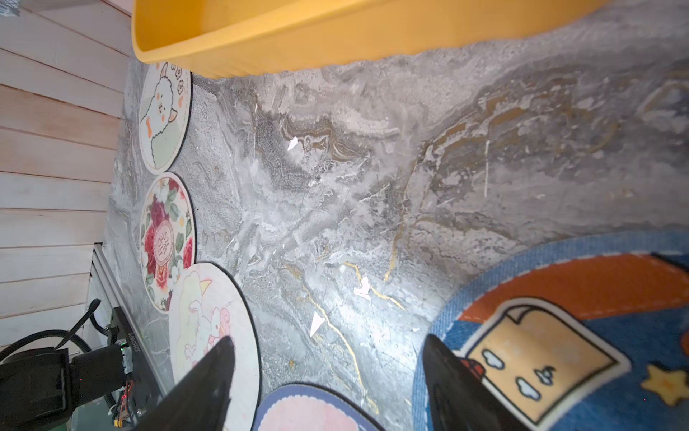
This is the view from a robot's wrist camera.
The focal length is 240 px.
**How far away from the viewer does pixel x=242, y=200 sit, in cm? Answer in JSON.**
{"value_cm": 24}

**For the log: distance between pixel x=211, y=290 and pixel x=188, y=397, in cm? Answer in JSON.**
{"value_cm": 22}

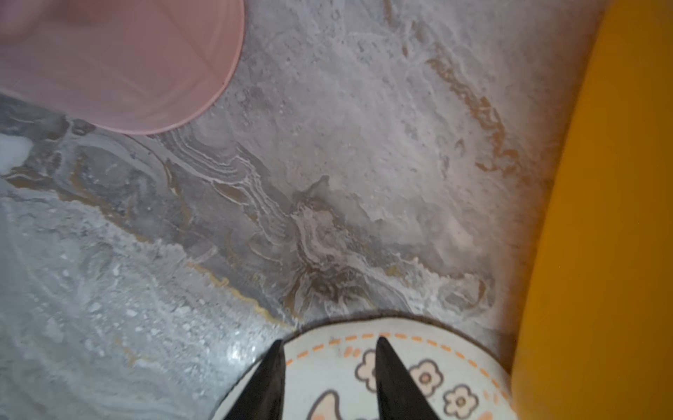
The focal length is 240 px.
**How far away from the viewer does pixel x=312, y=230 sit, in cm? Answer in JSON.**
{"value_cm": 11}

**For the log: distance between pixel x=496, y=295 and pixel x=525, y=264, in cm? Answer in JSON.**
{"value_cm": 2}

